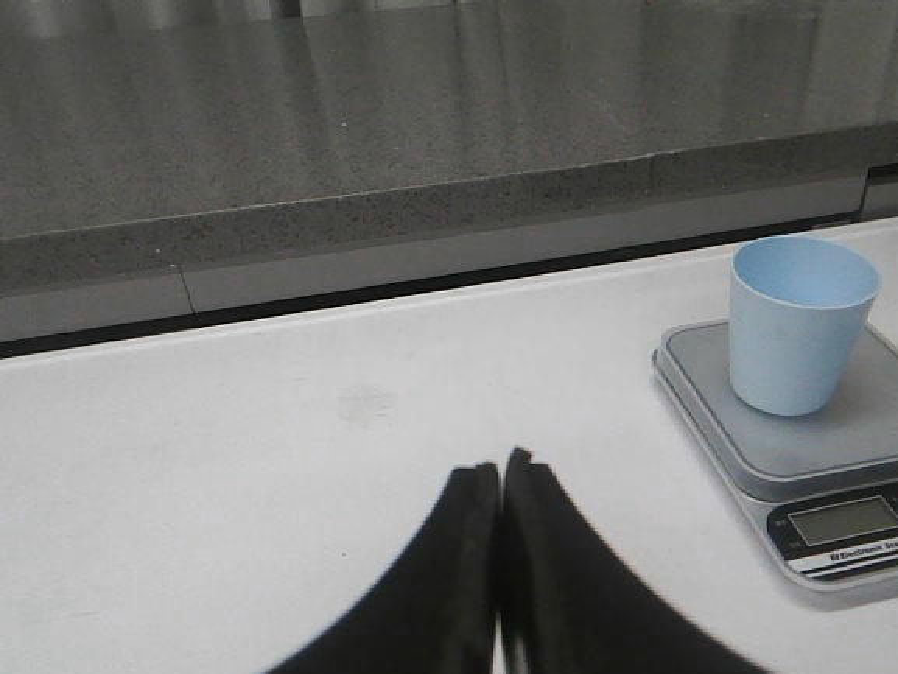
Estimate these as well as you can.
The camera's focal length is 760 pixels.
The longest visible dimension of the cup at [803, 291] is 0.102 m.
Relative to the camera, the scale sits at a depth of 0.416 m.
The depth of the cup at [803, 291] is 0.451 m.
